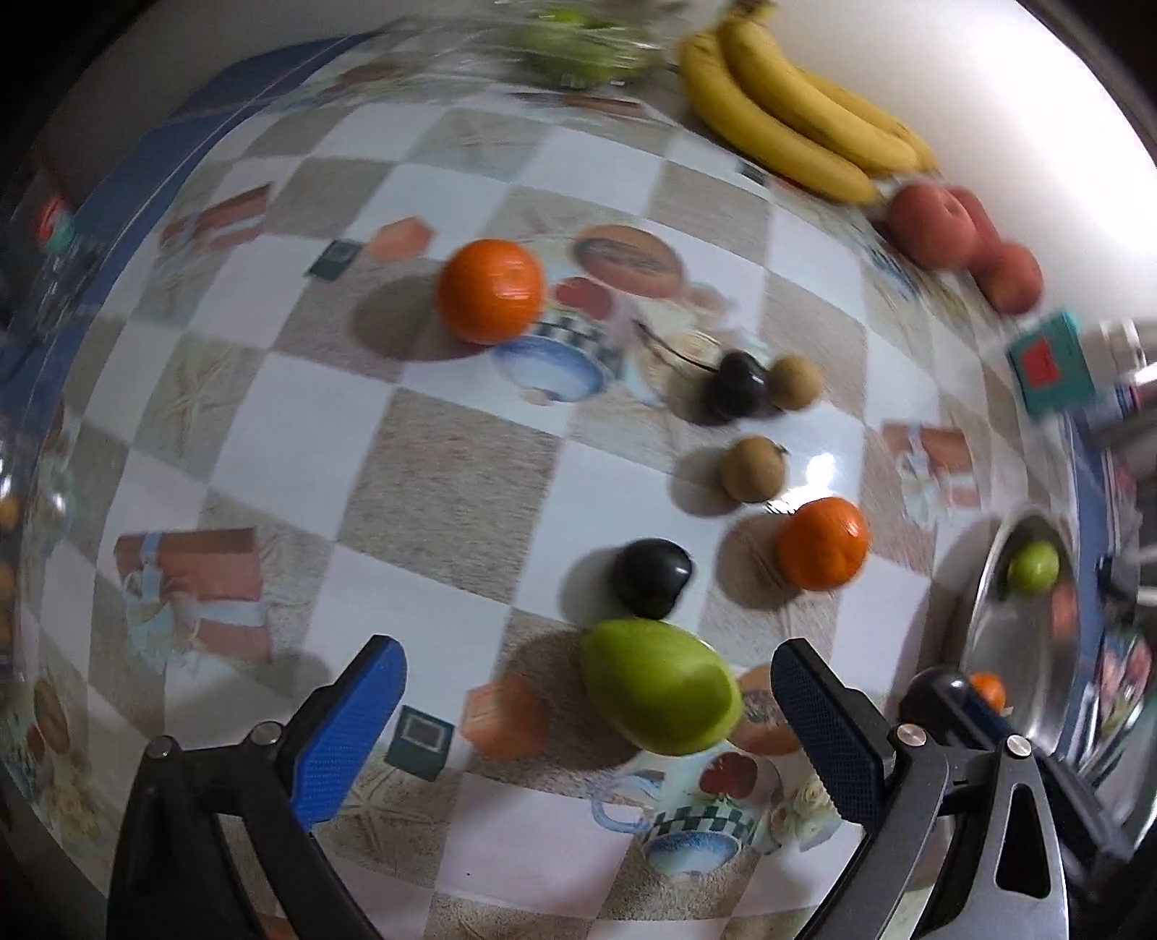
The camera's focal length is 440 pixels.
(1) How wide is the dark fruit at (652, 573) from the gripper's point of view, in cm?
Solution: approximately 2.3 cm
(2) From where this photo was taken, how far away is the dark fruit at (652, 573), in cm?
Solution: approximately 13.7 cm
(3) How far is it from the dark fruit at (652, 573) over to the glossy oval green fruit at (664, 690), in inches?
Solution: approximately 1.5 in
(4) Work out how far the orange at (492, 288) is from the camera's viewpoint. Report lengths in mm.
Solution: approximately 131 mm
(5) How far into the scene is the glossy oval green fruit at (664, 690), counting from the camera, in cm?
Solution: approximately 11.5 cm
